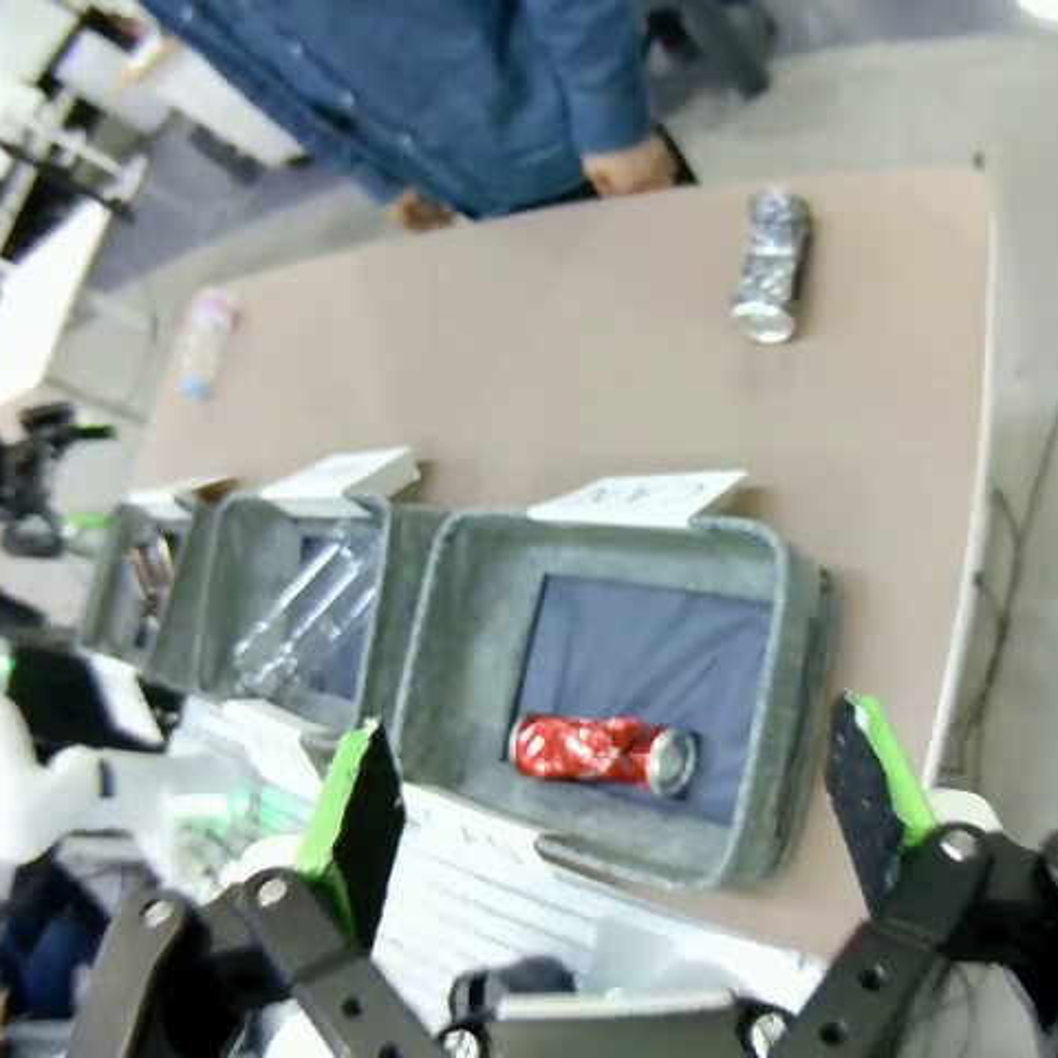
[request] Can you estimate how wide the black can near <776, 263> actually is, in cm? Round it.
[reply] Best guess: 4 centimetres.
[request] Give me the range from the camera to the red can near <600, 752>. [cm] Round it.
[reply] Estimated at 55 centimetres.
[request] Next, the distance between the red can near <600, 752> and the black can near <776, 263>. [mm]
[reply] 386 millimetres
